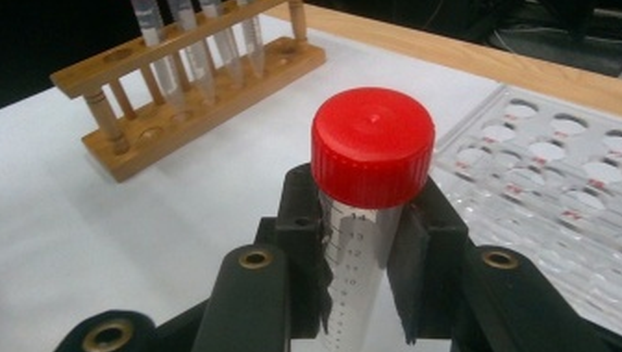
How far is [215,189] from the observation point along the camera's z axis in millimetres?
300

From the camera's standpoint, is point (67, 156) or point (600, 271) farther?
point (67, 156)

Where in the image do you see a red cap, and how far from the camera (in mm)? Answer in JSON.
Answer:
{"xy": [373, 149], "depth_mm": 55}

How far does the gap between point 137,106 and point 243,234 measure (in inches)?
8.74

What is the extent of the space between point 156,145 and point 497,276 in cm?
31.0

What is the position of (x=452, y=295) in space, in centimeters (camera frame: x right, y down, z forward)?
(2.7, 2.2, 7.5)

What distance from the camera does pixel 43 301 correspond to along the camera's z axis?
0.246 meters

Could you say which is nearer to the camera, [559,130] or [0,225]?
[559,130]

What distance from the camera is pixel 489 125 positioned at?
20.5 cm

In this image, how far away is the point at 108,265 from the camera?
0.850ft

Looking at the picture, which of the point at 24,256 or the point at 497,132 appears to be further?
the point at 24,256

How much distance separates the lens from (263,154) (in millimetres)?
325

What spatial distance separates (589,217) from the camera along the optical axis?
159 millimetres

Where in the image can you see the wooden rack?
(191,73)

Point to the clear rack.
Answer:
(589,184)

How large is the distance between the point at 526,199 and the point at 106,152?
1.002 feet

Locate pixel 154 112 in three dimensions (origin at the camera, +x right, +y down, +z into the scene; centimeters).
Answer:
(-14.2, -5.8, 36.7)

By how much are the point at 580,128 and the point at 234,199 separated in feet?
0.705

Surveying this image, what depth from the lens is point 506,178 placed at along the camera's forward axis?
17.9 centimetres

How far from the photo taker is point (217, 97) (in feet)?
1.225
